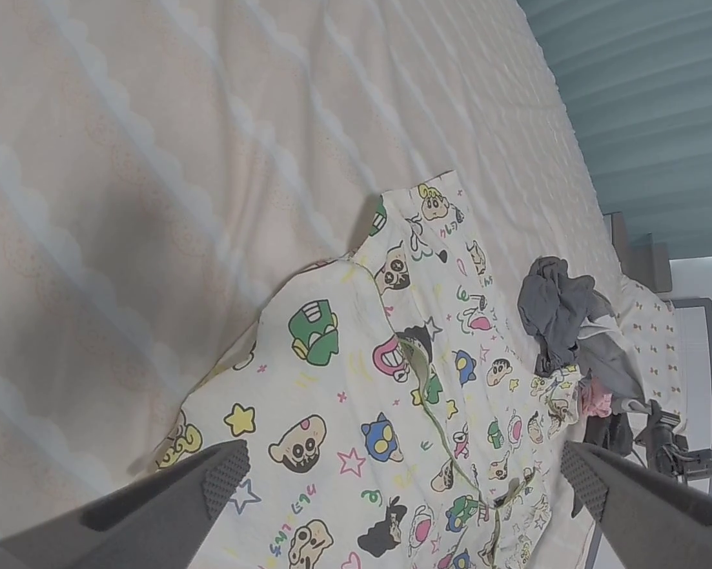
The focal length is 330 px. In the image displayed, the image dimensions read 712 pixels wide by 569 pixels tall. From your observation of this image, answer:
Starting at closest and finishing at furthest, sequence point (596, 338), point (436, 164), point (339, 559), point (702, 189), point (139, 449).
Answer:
point (139, 449) < point (339, 559) < point (436, 164) < point (596, 338) < point (702, 189)

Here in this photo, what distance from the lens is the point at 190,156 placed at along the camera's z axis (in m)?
0.20

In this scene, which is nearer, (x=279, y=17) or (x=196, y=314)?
(x=196, y=314)

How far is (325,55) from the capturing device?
0.28m

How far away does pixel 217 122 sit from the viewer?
0.21 m

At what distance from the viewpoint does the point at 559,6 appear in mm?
822

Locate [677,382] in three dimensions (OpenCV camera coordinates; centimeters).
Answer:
(127.9, 40.9, 94.4)

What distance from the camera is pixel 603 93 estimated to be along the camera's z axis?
0.98 m

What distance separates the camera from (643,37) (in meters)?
0.73

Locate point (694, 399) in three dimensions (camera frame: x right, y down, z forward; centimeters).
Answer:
(136.8, 48.7, 90.4)

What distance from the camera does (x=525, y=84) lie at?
648 mm

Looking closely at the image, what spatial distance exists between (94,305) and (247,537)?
0.17 metres

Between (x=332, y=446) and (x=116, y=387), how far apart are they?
0.517 feet

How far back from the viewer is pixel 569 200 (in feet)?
2.50

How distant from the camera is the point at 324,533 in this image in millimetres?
231

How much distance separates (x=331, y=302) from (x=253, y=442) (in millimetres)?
112

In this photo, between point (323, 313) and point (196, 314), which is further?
point (323, 313)

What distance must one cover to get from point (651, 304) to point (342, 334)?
1538 millimetres

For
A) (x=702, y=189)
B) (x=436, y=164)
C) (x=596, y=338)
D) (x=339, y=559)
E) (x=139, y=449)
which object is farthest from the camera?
(x=702, y=189)

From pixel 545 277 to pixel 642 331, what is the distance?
1.02m

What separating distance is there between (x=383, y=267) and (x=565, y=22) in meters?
1.31

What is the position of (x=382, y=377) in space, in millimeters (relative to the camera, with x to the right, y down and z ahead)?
(21, 79, 279)
